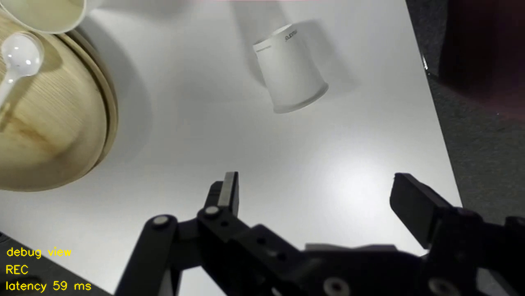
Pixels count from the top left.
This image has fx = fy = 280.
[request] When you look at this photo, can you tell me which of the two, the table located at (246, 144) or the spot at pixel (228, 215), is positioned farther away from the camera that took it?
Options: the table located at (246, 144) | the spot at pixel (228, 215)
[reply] the table located at (246, 144)
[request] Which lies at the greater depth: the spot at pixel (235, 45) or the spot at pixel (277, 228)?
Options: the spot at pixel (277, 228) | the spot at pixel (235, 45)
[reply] the spot at pixel (277, 228)
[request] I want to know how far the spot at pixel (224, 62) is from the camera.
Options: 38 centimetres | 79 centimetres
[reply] 38 centimetres
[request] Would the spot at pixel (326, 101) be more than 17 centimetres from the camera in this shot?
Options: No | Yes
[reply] Yes
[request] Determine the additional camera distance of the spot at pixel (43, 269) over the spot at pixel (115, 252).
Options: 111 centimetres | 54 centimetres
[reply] 111 centimetres
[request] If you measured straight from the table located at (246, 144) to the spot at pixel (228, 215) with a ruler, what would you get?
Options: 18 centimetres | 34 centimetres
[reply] 34 centimetres
